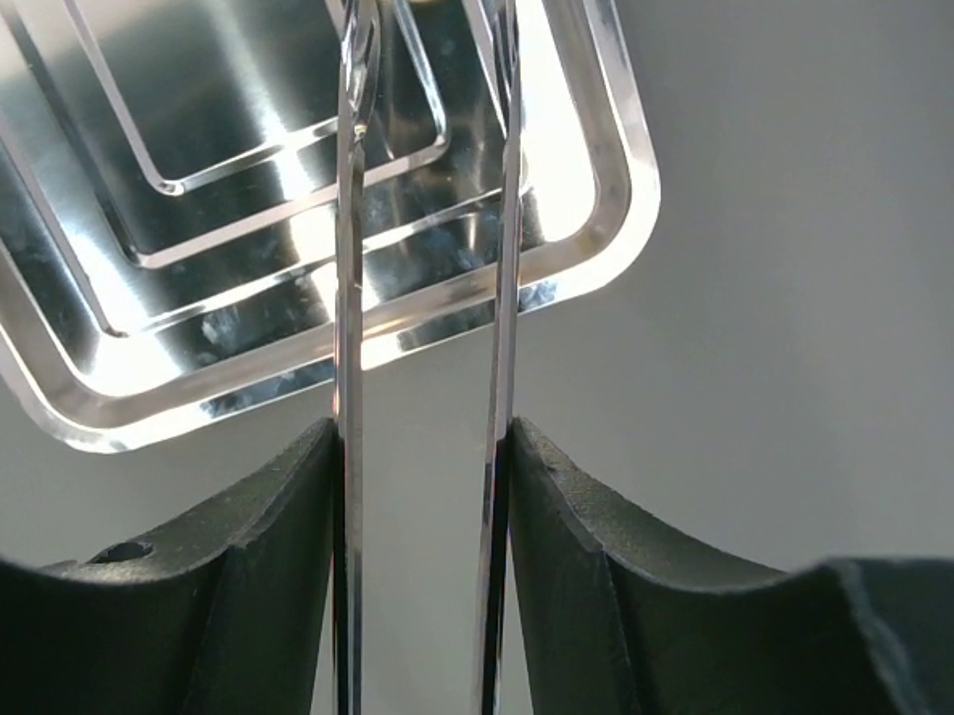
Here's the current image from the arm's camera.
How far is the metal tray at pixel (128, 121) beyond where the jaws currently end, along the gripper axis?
12.7 centimeters
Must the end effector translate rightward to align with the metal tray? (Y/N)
N
